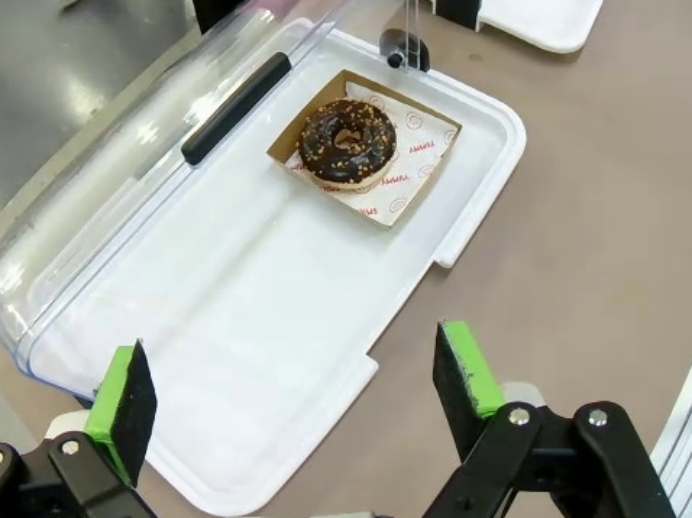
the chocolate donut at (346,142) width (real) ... 9.0 centimeters
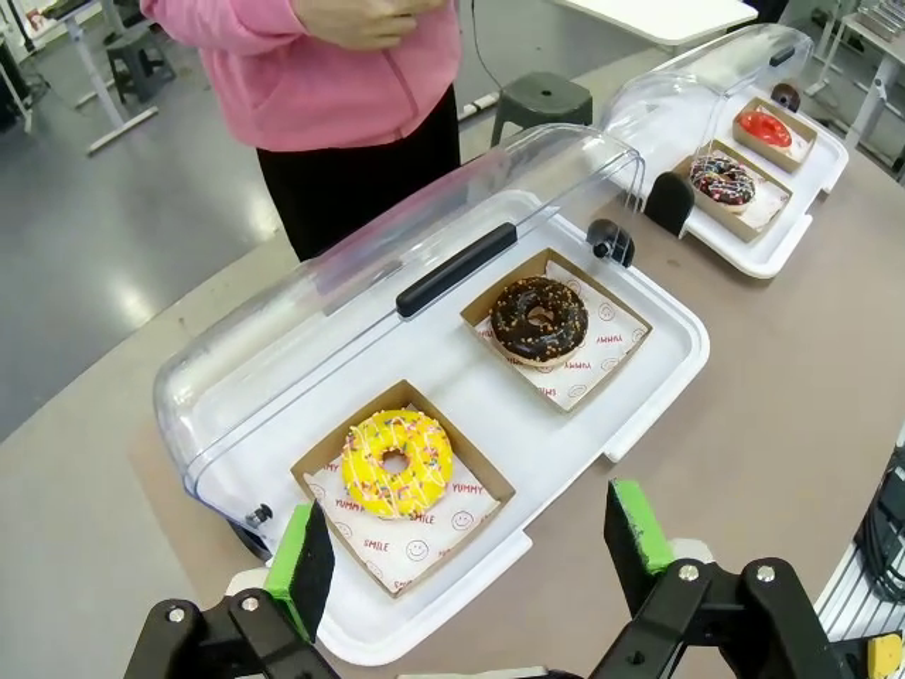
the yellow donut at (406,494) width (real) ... 9.1 centimeters
